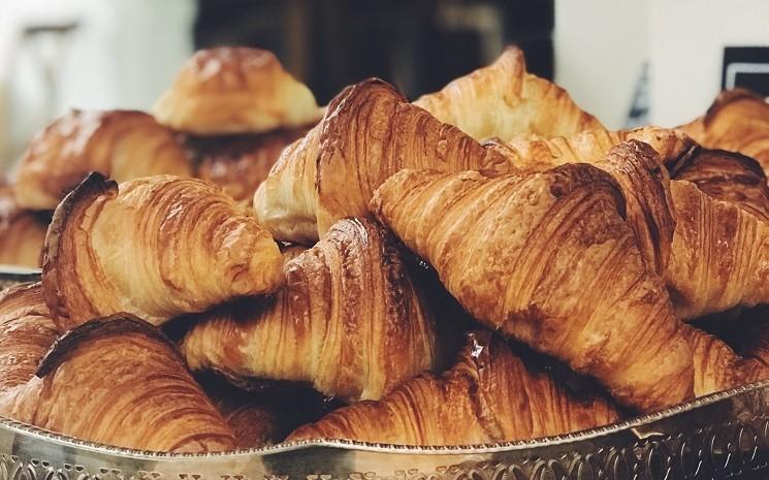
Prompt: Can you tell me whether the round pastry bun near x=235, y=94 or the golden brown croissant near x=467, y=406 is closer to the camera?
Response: the golden brown croissant

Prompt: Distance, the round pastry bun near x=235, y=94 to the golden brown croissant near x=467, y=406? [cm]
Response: 54.3 cm

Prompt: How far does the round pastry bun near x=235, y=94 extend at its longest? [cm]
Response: 10.5 cm

